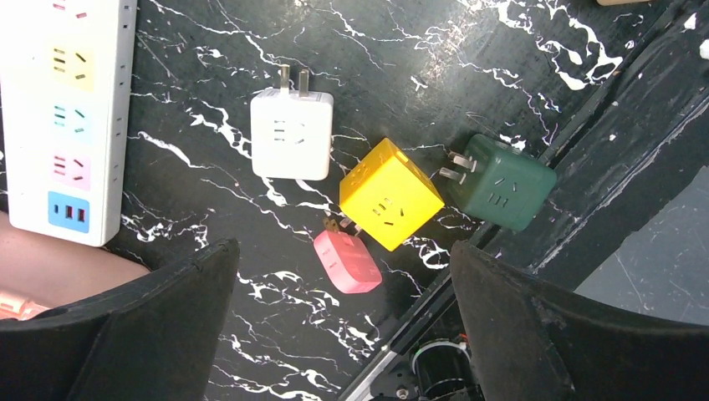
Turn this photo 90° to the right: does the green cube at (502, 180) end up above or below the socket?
Below.
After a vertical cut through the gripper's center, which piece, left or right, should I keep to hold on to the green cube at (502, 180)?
Right.
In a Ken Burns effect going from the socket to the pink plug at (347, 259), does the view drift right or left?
Right.
